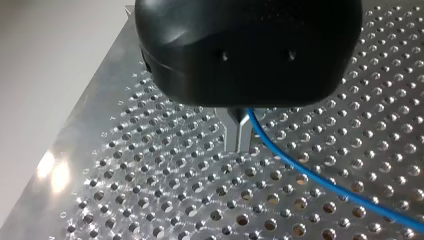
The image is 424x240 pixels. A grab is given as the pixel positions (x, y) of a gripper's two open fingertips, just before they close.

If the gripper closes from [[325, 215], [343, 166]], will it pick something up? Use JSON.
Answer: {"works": true}

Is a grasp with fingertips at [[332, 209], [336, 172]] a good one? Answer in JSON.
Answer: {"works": true}

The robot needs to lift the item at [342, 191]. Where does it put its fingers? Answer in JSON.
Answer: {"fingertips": [[317, 200], [329, 168]]}

